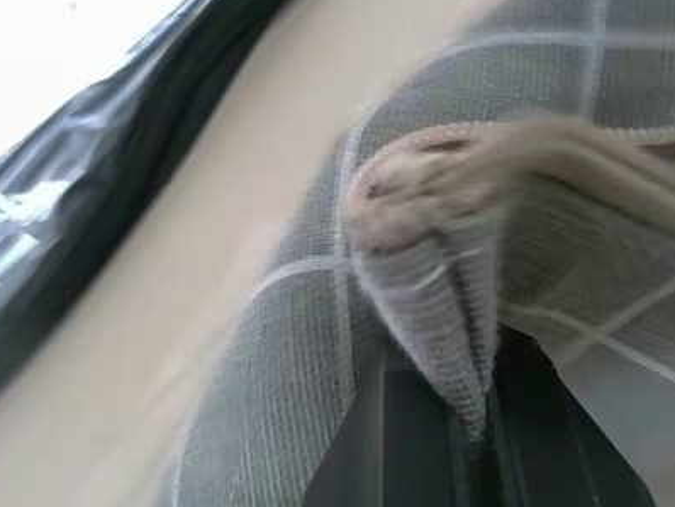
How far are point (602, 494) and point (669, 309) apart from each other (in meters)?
0.036

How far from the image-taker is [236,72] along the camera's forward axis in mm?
448

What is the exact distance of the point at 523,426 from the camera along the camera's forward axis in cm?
6.5

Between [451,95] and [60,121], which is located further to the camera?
[60,121]

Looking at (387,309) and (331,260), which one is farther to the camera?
(331,260)

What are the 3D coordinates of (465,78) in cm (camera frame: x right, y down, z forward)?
(2.0, -2.8, 10.6)

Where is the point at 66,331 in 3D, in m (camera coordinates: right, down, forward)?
(-0.128, 0.038, 0.327)

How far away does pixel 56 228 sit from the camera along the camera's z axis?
1.135 feet

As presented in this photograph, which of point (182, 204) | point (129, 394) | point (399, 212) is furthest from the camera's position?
point (182, 204)

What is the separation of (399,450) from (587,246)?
35mm

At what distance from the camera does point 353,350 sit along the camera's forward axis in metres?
0.094

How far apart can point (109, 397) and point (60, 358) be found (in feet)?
0.183

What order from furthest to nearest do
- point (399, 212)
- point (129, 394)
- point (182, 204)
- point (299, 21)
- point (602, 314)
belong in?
point (299, 21) > point (182, 204) > point (129, 394) > point (602, 314) > point (399, 212)

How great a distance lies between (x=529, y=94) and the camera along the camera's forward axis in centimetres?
10.2

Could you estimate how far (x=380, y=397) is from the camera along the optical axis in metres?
0.070

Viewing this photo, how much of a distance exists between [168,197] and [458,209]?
323 mm

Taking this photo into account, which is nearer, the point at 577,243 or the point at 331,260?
the point at 577,243

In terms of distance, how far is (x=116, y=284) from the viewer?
334mm

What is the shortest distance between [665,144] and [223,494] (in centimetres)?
8.3

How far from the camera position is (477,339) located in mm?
69

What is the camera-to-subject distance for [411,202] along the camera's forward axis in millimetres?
65

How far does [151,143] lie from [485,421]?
1.139ft

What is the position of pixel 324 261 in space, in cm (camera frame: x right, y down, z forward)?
(-0.2, 0.1, 10.1)
